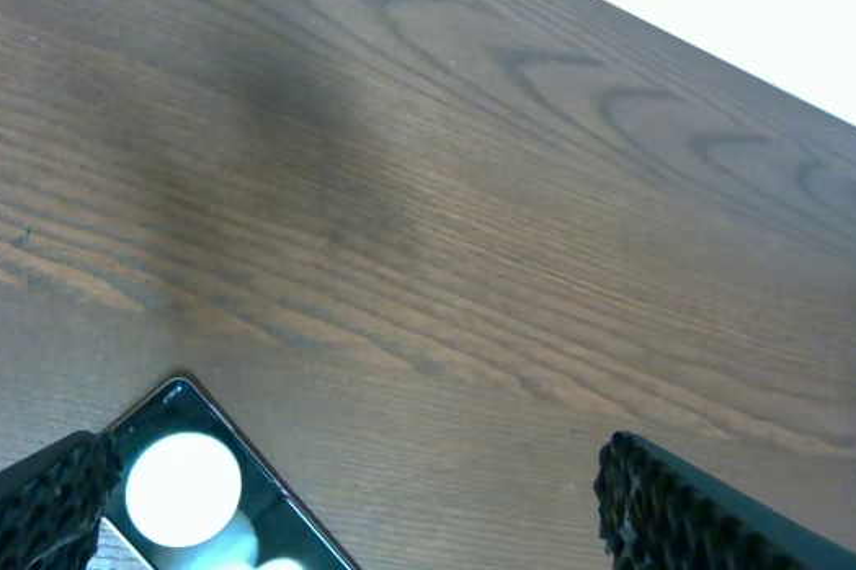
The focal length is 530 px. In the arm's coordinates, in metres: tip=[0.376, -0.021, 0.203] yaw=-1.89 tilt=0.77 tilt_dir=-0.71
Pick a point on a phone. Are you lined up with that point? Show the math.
Phone: pixel (208, 513)
Going straight down, the gripper lands at: (219, 425)
Gap right in the image ≈ -0.003 m
Gap up in the image ≈ -0.044 m
Image right, in the arm's axes = (cos(yaw), sin(yaw)) = (cos(-1.89), sin(-1.89)) = (-0.314, -0.949)
Image up, in the arm's axes = (-sin(yaw), cos(yaw)) = (0.949, -0.314)
Move = gap right × image right + gap up × image up = -0.003 × (-0.314, -0.949) + (-0.044) × (0.949, -0.314) = (-0.041, 0.017) m
Goal = tip + move = (0.376, -0.021) + (-0.041, 0.017) = (0.335, -0.004) m
Distance to move = √((-0.041)² + 0.017²) = 0.044 m
Lined up (within 0.02 m)? 0.044 ≥ 0.02, so no
